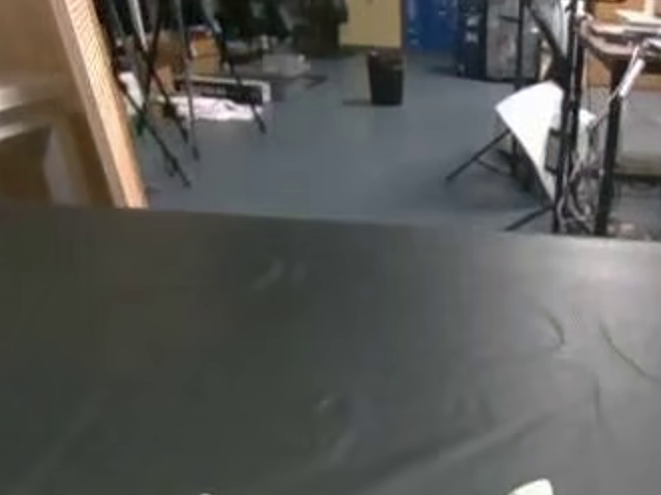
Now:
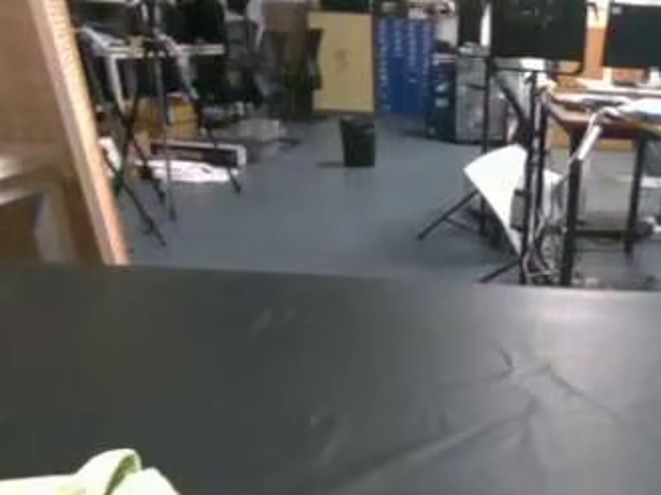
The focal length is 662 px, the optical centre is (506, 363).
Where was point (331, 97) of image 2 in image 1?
[357, 31]
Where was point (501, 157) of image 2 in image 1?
[535, 94]
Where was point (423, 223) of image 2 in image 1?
[452, 165]
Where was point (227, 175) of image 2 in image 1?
[251, 112]
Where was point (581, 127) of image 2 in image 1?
[623, 60]
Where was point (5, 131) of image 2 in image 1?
[9, 60]
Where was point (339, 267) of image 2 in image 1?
[365, 210]
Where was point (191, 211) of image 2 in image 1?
[214, 150]
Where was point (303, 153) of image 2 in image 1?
[329, 90]
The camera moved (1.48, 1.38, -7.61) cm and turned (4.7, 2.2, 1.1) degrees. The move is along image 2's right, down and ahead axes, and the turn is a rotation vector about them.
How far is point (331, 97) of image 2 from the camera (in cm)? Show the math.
Match in image 1: (357, 31)
Lens distortion: small
Without the rotation = (357, 31) rotated by (-4.7, -2.2, -1.1) degrees = (330, 97)
Shift in x = 330 - 331 = -1 px, too small to triangulate
Depth by eye ~ 723.9 cm
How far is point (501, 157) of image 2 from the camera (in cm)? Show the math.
Match in image 1: (535, 94)
Lens distortion: small
Without the rotation = (535, 94) rotated by (-4.7, -2.2, -1.1) degrees = (505, 155)
Shift in x = 505 - 501 = 4 px, too small to triangulate
Depth by eye ~ 329.2 cm
